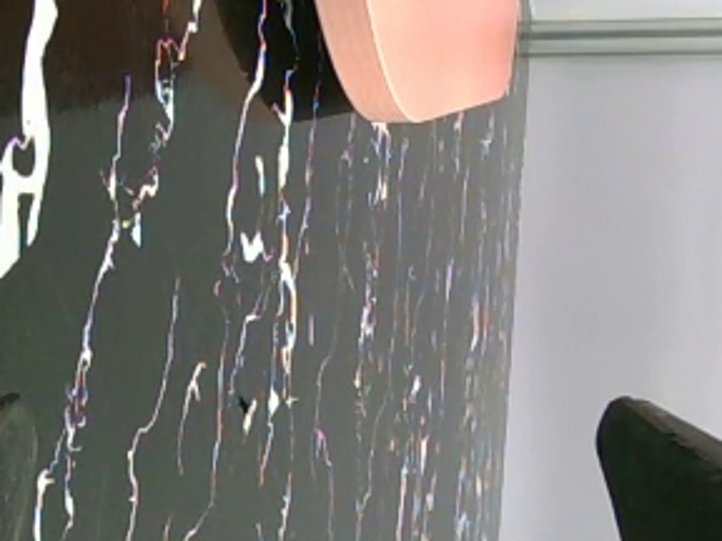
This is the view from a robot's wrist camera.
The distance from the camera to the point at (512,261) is 921 mm.
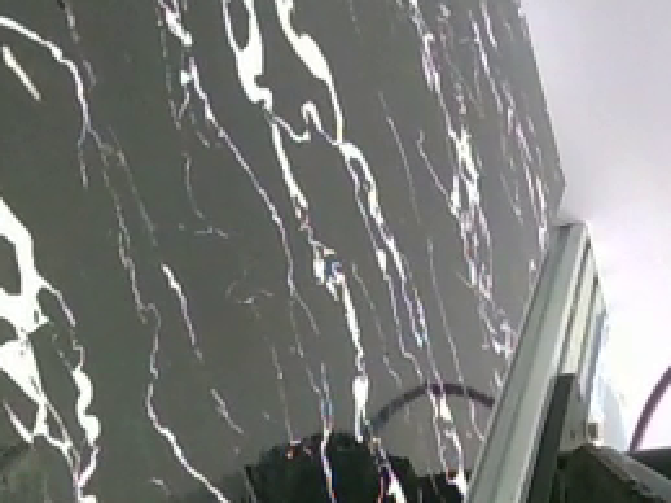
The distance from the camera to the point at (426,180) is 408 mm.
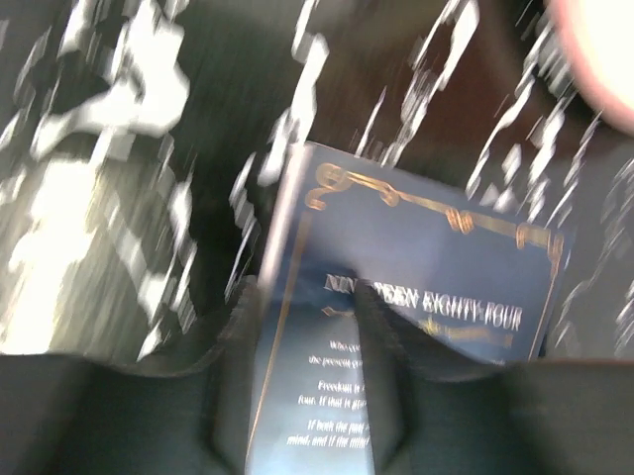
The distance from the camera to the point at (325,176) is 138 mm.
